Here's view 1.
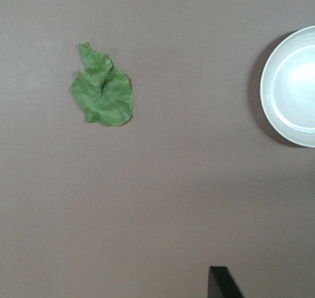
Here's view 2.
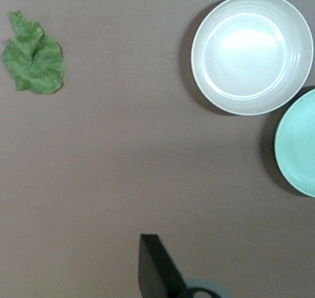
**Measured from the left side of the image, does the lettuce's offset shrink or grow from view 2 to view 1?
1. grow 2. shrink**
1

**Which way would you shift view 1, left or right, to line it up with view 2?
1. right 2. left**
2

